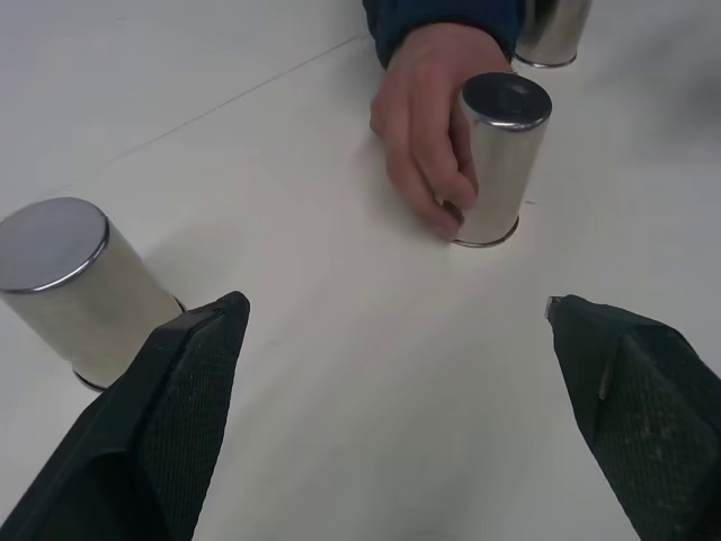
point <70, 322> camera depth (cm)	17.6
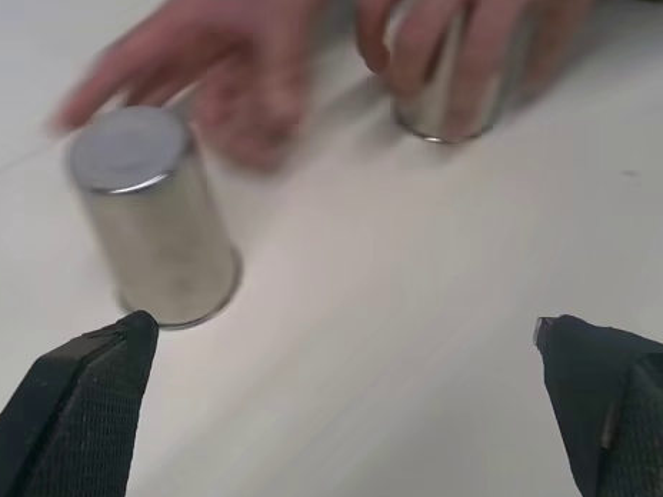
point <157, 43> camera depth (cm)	26.8
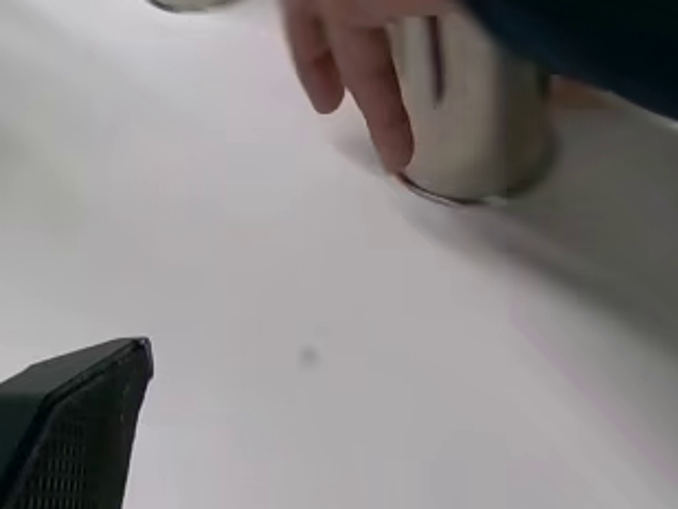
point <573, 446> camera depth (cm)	22.3
